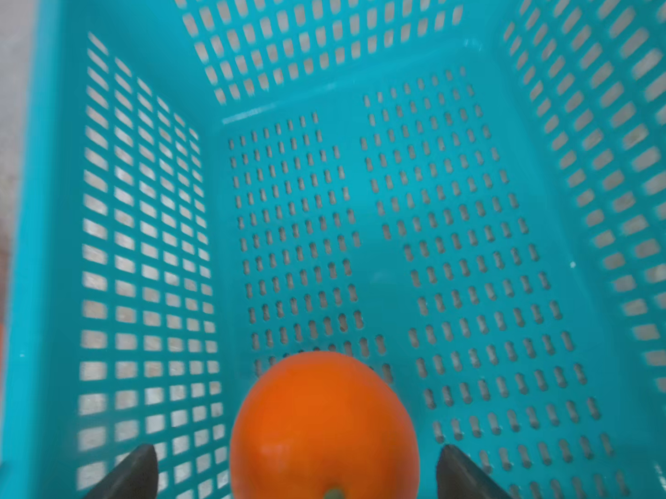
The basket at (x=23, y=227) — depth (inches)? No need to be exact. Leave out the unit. 4
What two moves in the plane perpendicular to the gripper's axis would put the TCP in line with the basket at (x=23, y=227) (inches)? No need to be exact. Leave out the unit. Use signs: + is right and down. [-4, -2]
